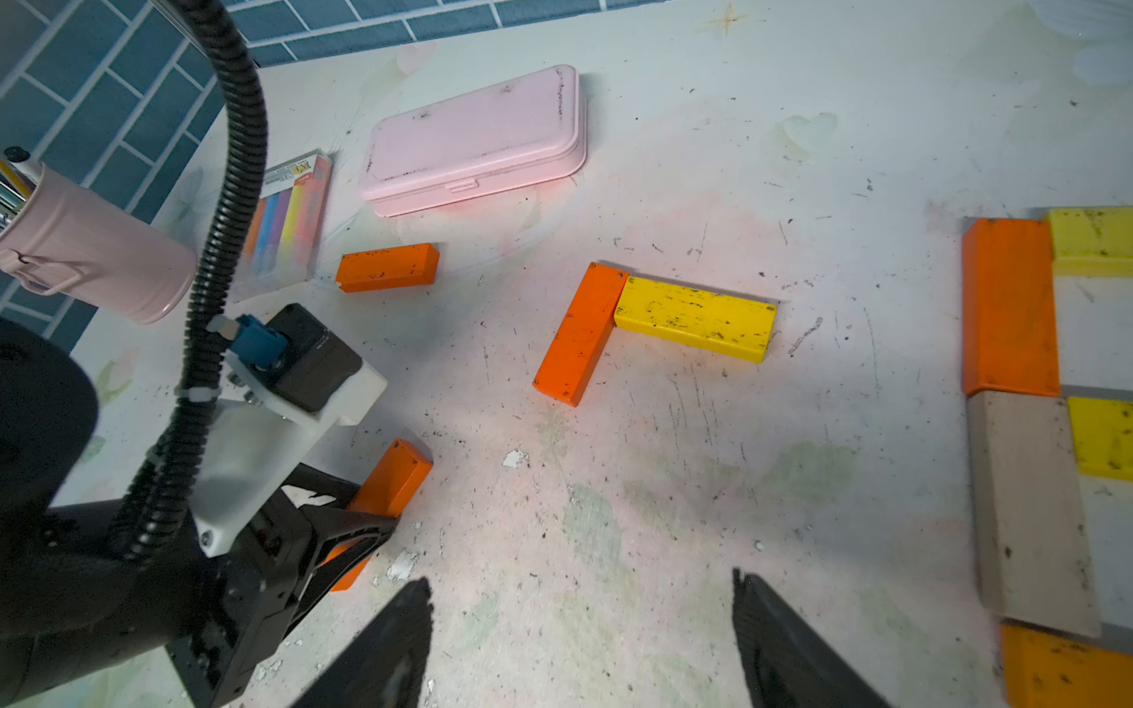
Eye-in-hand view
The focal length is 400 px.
Q: Any idea how wide the yellow block at (698, 318) is?
A. 0.016 metres
B. 0.136 metres
C. 0.066 metres
D. 0.032 metres
A: D
Q: How far is the pink case at (497, 138) from where the picture was taken?
A. 0.217 metres
B. 0.317 metres
A: B
Q: Would a 0.15 metres slot accommodate the pink case at (497, 138) widthwise?
A. No
B. Yes
A: B
Q: the depth at the orange block at (1009, 278)?
A. 0.325 metres
B. 0.121 metres
C. 0.198 metres
A: C
Q: What's the physical length of the pink case at (497, 138)?
A. 0.198 metres
B. 0.304 metres
A: A
Q: real length of the yellow block at (698, 318)?
A. 0.153 metres
B. 0.052 metres
C. 0.264 metres
D. 0.089 metres
A: D
